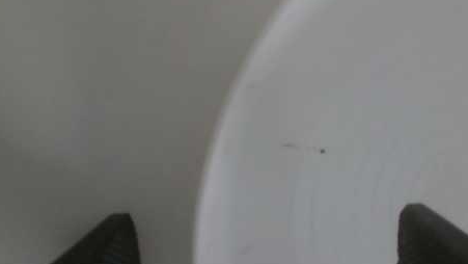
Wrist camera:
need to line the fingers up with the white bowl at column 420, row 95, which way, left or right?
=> Right.
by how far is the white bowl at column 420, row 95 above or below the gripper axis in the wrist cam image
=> Up 2.5 centimeters.
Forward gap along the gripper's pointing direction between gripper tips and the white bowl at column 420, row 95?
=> 4.1 centimeters.
